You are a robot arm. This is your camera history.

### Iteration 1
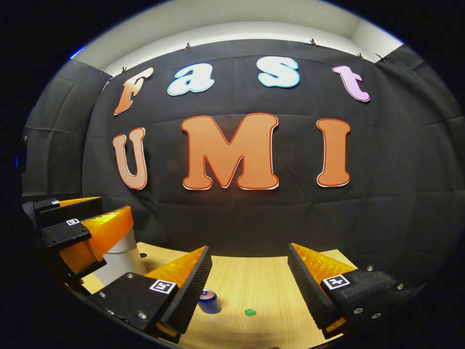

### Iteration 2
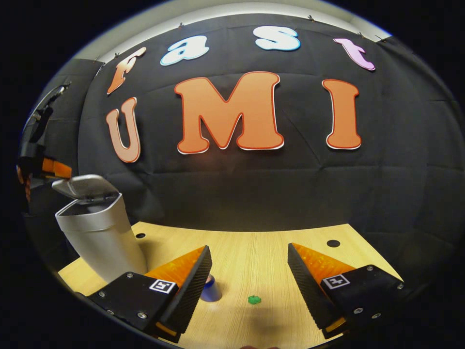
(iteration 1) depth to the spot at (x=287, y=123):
532 millimetres.
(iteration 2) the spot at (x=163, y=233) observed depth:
602 millimetres.
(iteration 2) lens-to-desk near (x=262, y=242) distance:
518 millimetres.
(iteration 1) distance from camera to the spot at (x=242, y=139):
547 millimetres.
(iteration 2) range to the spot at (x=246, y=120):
468 millimetres.
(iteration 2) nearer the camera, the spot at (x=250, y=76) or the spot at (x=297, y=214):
The spot at (x=250, y=76).
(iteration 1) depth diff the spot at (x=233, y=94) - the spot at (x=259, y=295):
206 millimetres.
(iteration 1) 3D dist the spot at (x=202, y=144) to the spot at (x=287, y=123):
336 millimetres.
